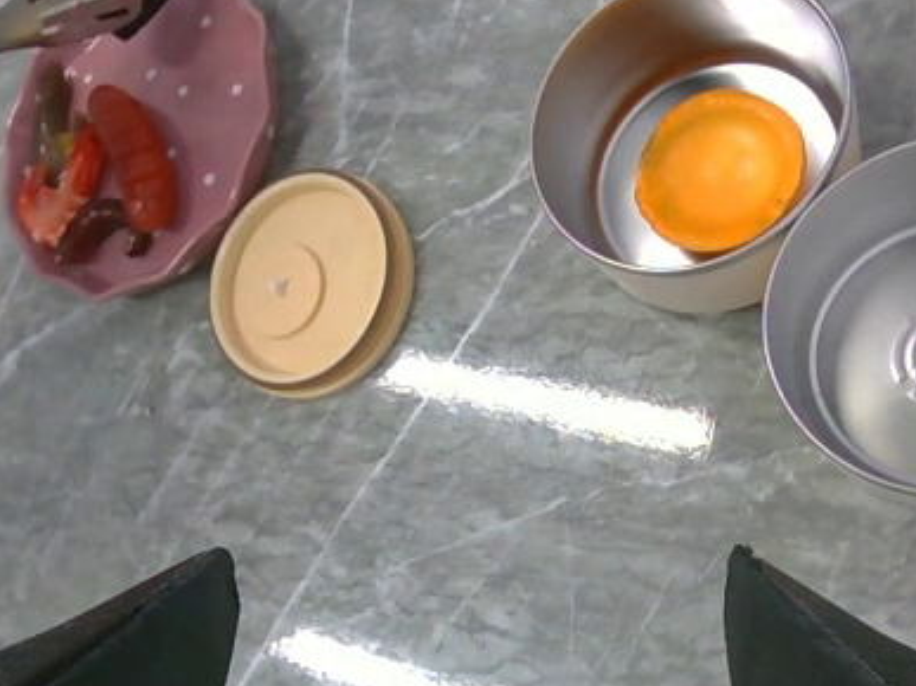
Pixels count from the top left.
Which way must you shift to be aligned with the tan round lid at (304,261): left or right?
Left.
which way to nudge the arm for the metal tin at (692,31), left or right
Right.
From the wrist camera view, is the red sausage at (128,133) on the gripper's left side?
Yes.
